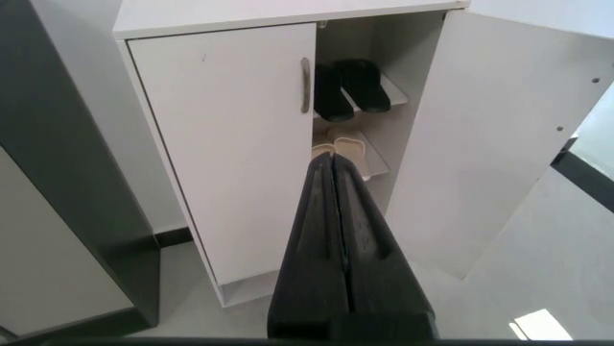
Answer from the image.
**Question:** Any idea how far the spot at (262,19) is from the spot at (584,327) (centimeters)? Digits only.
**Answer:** 113.3

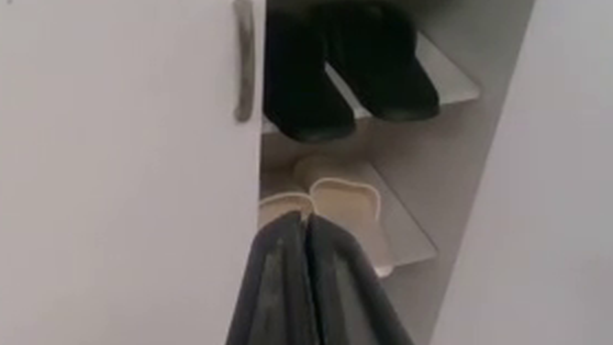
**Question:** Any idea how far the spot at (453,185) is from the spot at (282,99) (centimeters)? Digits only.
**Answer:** 20.5

